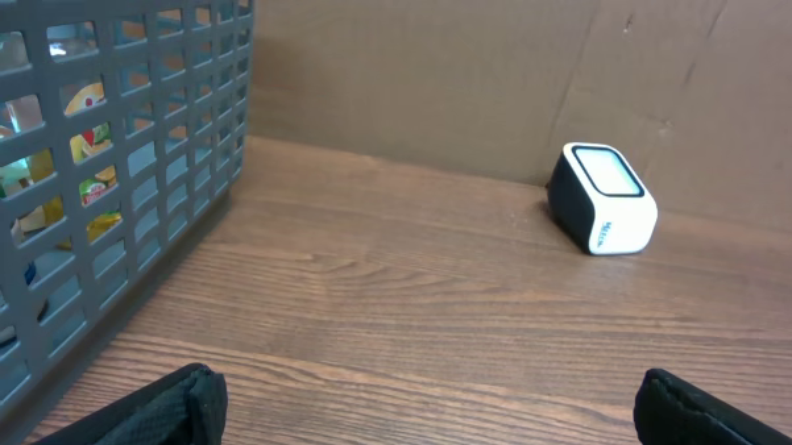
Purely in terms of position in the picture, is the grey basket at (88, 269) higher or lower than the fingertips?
higher

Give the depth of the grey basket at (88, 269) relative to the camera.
221 mm

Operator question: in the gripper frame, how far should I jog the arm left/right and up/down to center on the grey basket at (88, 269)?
left 174 mm, then down 40 mm

